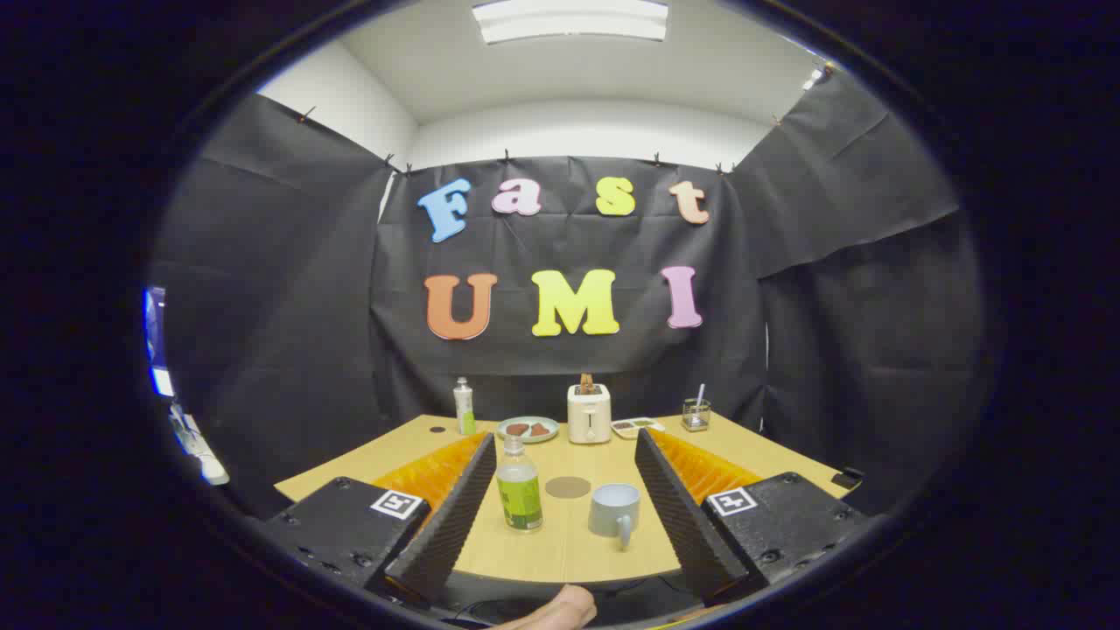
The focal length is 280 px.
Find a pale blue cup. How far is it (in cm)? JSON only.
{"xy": [613, 511], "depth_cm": 31.3}
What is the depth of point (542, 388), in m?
1.079
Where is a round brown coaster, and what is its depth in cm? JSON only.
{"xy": [568, 486], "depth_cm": 49.9}
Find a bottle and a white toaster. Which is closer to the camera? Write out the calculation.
Bottle: at (519, 486), depth ≈ 32.5 cm
White toaster: at (589, 414), depth ≈ 75.6 cm
Compare the depths: 32.5 < 75.6
Answer: bottle
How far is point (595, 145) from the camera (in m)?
1.258
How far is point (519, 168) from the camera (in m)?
1.209
